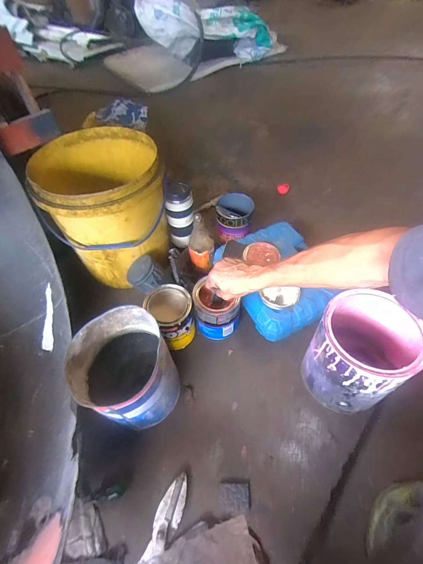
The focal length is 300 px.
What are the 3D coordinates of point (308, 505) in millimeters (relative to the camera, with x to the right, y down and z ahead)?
(162, 375, 496)

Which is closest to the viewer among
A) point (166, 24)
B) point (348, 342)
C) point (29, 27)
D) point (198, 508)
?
point (198, 508)

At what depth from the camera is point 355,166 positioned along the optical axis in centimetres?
117.8

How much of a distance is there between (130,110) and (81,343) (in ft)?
2.184

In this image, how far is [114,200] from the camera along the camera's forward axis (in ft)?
1.851

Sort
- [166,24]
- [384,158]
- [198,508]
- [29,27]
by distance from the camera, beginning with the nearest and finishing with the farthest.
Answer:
[198,508] < [384,158] < [166,24] < [29,27]

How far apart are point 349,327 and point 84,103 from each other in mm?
1482

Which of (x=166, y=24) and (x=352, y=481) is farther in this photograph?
(x=166, y=24)

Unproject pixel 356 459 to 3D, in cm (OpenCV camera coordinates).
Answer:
(26.4, 32.2, 53.7)

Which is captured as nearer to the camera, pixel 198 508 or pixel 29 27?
pixel 198 508

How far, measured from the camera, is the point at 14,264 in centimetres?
67.5

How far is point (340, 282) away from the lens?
1.400ft

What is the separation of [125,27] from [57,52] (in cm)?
55.8

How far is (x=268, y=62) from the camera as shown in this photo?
1.605 m

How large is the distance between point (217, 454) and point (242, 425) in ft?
0.236

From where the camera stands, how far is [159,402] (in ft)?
1.728

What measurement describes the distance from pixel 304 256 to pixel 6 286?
2.116 ft

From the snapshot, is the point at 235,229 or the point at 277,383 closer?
the point at 277,383

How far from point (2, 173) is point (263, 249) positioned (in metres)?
0.610

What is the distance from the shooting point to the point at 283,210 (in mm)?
1000

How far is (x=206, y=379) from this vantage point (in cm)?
64.6

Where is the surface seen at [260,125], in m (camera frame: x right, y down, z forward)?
(0.200, -0.644, 1.215)

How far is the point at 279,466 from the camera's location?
539 mm
